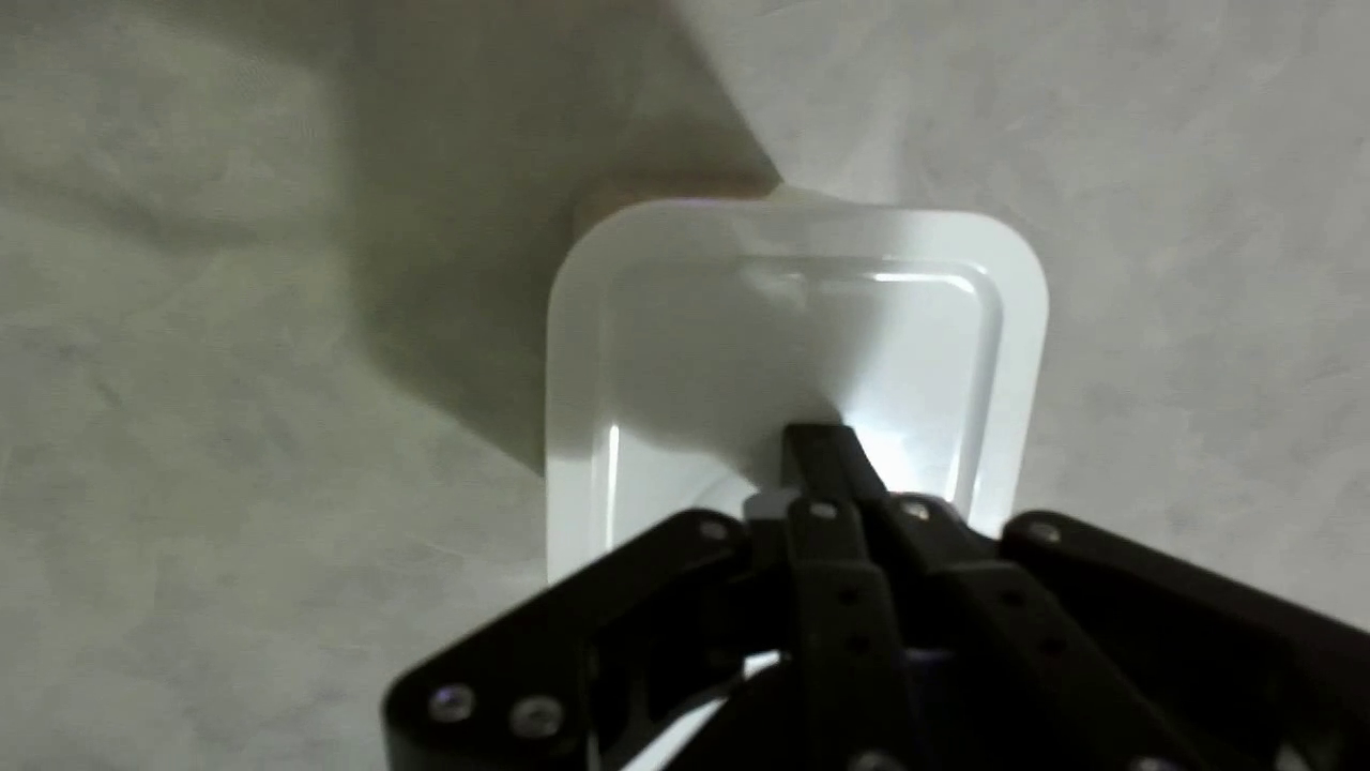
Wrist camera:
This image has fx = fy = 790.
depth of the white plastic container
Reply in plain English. It's 15.9 centimeters away.
